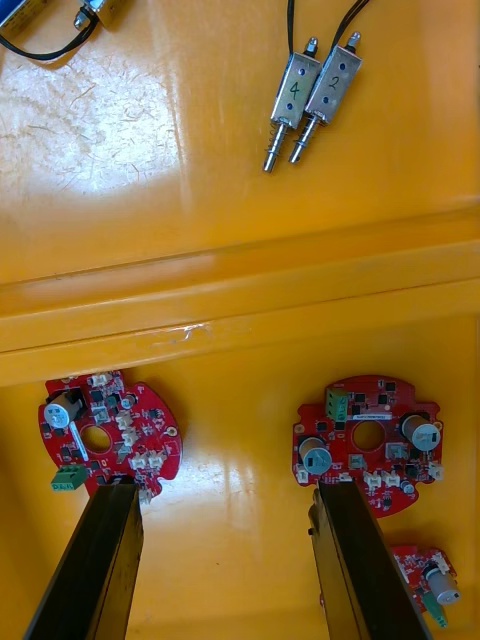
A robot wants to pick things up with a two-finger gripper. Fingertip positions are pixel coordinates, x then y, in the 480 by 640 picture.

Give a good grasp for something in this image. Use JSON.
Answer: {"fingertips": [[250, 90], [345, 139]]}

